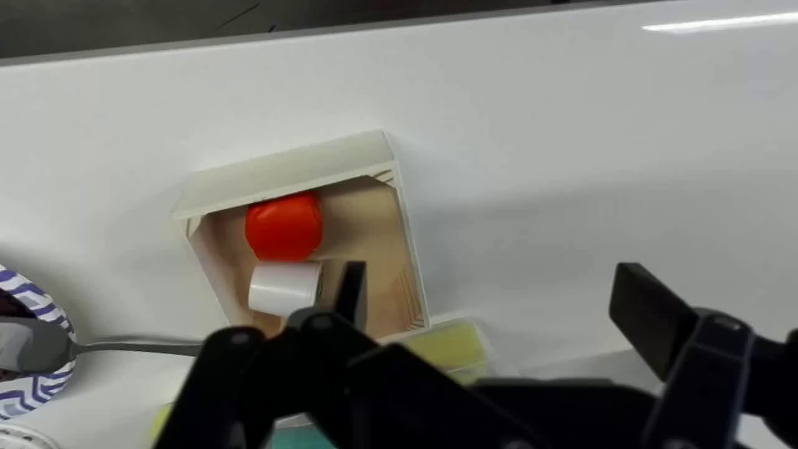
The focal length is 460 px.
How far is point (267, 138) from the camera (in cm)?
30.2
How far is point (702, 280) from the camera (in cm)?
43.1
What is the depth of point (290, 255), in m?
0.30
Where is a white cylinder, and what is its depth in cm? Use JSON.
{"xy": [283, 284], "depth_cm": 31.6}
